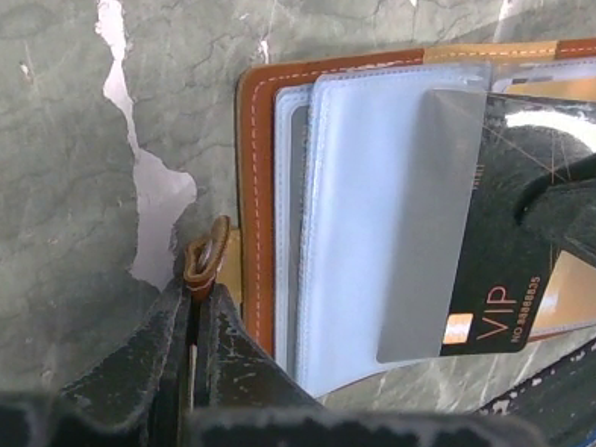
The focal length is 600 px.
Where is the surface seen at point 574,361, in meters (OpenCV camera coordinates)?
(0.122, 0.062, 0.280)

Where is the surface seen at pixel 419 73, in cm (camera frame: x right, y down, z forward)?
(3.1, -3.8, 15.6)

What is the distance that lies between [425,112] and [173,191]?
70 mm

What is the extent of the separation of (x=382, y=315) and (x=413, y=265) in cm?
1.8

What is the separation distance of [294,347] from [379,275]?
0.032m

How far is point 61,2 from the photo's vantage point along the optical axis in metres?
0.113

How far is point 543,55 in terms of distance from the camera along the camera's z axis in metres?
0.180

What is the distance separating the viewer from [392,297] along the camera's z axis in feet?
0.594

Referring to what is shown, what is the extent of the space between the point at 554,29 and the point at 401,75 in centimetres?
7.7

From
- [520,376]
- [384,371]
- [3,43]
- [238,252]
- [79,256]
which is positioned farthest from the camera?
[520,376]

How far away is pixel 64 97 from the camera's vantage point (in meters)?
0.119

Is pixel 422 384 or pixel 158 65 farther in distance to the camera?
pixel 422 384

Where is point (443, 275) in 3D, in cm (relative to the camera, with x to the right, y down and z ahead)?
(4.3, 1.6, 18.5)

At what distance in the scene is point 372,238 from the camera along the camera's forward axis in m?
0.168

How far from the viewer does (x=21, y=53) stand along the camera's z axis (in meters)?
0.111

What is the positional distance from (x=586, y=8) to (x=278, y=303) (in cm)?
14.2

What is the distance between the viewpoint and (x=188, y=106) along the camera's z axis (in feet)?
0.444

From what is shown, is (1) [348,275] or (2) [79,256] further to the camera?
(1) [348,275]

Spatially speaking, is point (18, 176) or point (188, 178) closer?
point (18, 176)

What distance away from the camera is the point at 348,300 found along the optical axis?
0.172 meters

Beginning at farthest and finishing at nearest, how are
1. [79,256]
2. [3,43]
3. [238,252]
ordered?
1. [238,252]
2. [79,256]
3. [3,43]

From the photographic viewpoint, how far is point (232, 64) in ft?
0.454

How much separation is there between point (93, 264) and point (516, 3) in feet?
0.476
